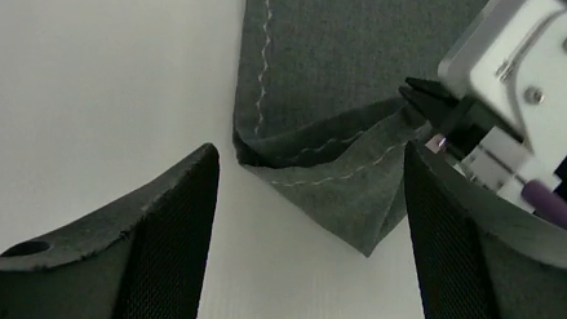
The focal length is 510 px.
Please estimate the fingertips' distance from the napkin at (308,164). Measure in inches. Leave out the unit.
Answer: 9.8
